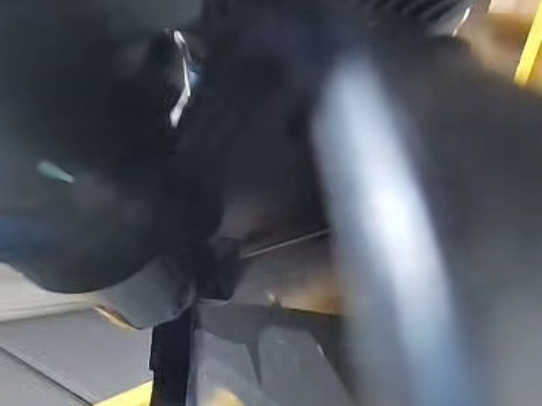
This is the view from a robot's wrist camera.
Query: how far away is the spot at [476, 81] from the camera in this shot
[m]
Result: 0.071 meters, roughly.
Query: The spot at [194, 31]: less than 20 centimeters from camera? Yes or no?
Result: Yes.
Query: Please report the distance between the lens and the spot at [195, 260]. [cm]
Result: Roughly 9.3 centimeters.
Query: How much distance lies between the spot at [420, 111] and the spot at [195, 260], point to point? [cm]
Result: That's roughly 5.3 centimeters.
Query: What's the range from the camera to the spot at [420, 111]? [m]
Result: That's 0.067 meters.
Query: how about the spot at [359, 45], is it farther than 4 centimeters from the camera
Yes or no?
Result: Yes.
